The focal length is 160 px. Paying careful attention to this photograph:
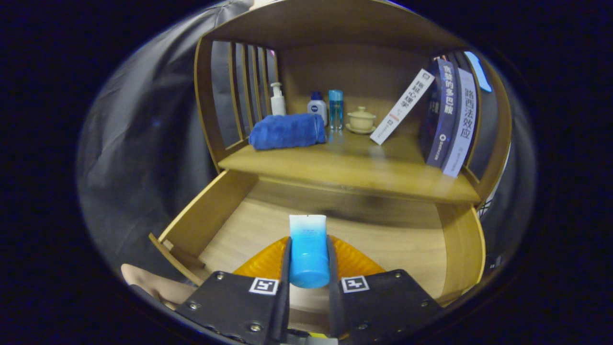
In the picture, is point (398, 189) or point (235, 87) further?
point (235, 87)

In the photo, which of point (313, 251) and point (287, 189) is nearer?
point (313, 251)

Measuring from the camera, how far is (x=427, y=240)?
236mm

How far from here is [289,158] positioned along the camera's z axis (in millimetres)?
295

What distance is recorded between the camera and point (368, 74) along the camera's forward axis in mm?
350

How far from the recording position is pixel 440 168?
0.238 metres

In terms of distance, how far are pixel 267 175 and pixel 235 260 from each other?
200mm

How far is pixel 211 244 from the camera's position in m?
0.261

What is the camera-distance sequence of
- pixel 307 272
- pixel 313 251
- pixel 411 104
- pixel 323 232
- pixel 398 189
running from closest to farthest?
pixel 307 272, pixel 313 251, pixel 323 232, pixel 398 189, pixel 411 104

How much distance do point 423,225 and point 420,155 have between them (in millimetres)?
183

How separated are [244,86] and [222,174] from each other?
0.266 meters

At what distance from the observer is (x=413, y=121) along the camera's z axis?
1.281ft

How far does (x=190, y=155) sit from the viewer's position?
1.802 ft

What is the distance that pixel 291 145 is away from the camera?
325 millimetres

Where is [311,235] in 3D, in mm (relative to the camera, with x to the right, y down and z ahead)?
(0, 61, 138)

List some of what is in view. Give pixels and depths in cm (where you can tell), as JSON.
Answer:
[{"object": "white pump bottle", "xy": [277, 99], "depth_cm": 40.9}, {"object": "rolled blue towel", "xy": [286, 131], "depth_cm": 30.4}, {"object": "light wooden drawer", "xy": [210, 211], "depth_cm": 26.8}, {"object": "clear blue bottle", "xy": [336, 109]}, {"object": "white book", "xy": [401, 107], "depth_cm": 25.5}, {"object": "blue cap", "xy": [317, 96], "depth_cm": 40.9}]

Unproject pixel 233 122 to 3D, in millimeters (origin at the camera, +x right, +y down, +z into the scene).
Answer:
(-322, -268, 552)

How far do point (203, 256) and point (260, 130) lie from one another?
33.6 centimetres
